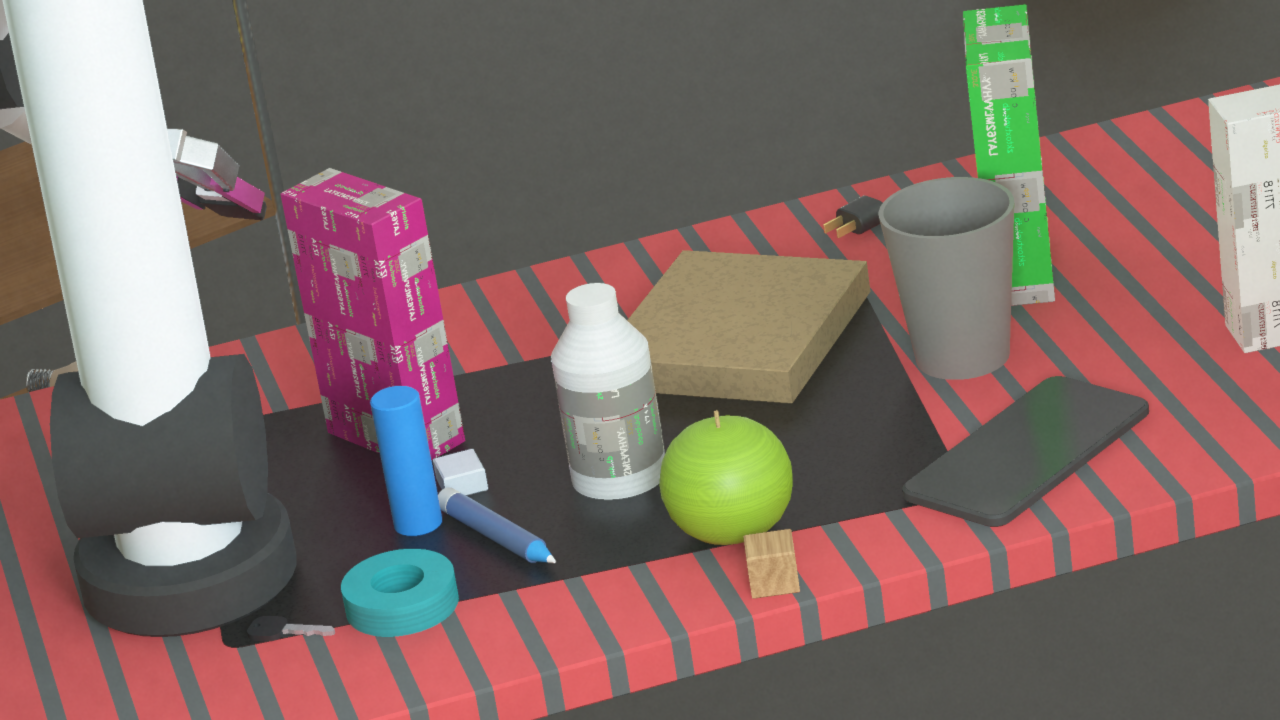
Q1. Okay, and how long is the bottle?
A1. 0.13 m.

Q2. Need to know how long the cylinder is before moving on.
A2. 0.09 m.

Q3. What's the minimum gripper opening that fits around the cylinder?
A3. 0.03 m.

